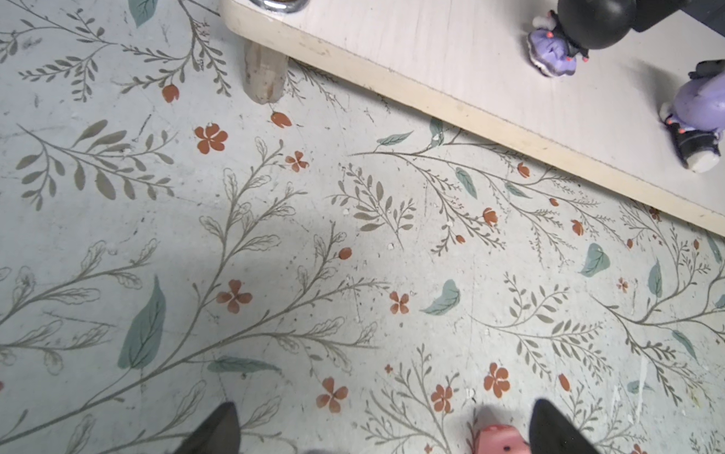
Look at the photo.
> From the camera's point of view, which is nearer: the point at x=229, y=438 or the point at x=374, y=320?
point at x=229, y=438
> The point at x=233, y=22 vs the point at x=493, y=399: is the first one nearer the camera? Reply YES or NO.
YES
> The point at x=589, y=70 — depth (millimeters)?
219
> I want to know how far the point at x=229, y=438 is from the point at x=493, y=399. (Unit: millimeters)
154
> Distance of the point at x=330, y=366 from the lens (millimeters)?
180
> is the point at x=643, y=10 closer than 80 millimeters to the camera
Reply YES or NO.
NO
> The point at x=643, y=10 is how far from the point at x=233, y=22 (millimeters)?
186
